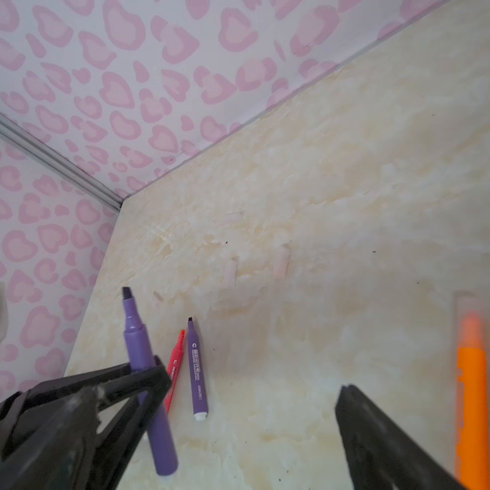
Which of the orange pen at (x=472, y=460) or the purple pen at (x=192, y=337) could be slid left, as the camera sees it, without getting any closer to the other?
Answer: the purple pen
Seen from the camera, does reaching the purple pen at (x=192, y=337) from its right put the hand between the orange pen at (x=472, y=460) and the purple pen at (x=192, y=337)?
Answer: yes
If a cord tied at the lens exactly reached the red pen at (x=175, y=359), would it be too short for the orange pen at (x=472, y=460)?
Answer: no
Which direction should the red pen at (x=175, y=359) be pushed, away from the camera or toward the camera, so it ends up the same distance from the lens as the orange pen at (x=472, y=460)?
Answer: toward the camera
